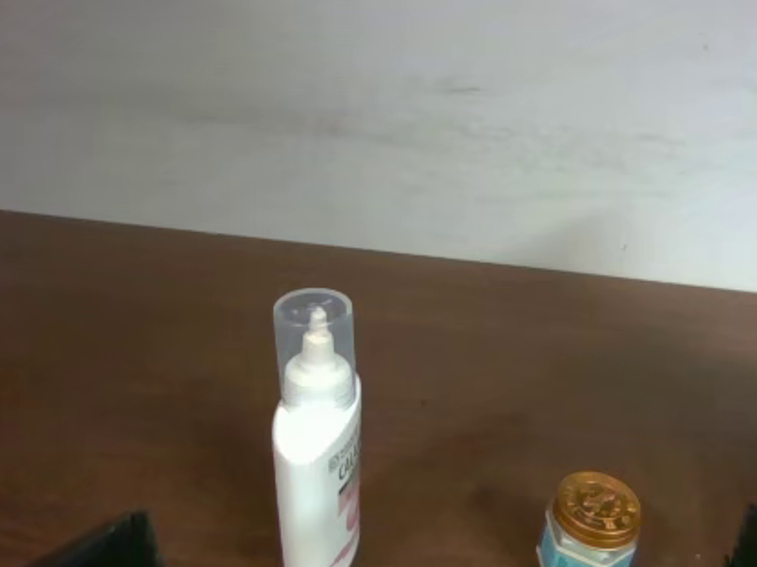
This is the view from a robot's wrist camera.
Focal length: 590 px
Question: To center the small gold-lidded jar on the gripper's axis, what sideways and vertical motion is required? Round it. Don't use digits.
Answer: right: six centimetres and down: thirteen centimetres

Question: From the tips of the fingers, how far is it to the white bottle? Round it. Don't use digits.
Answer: fourteen centimetres

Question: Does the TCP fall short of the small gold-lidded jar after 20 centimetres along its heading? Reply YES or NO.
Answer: NO

